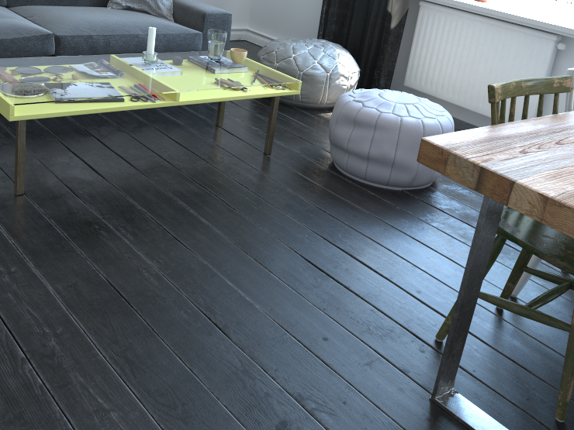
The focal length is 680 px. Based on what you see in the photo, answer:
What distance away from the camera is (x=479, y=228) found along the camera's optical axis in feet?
5.58

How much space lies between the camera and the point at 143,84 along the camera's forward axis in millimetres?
10938

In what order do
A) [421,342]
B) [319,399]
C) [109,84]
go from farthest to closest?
[109,84]
[421,342]
[319,399]

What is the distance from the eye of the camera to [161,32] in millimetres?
3985

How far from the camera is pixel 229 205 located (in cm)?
284

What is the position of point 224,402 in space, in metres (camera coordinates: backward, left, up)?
(-1.80, 0.16, -0.47)

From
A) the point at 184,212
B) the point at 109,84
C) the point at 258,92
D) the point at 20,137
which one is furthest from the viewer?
the point at 109,84

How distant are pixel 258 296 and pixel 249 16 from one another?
13.3ft

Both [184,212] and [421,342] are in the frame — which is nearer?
[421,342]

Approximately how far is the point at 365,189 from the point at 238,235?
83cm

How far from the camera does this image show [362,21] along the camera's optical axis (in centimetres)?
469

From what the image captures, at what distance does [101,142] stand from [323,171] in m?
1.08

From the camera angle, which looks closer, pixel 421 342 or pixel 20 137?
pixel 421 342

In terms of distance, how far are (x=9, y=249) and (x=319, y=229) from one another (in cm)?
115

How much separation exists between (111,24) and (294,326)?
8.12 ft

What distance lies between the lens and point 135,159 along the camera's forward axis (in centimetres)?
311

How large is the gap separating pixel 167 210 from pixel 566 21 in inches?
108

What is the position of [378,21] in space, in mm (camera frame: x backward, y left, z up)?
(-4582, -633, 1328)

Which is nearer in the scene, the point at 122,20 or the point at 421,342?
the point at 421,342

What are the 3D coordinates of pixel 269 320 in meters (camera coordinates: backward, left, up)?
(-2.15, 0.05, -0.32)

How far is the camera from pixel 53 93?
10564 millimetres

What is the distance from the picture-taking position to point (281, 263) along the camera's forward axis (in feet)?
8.12

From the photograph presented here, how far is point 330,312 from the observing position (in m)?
2.24
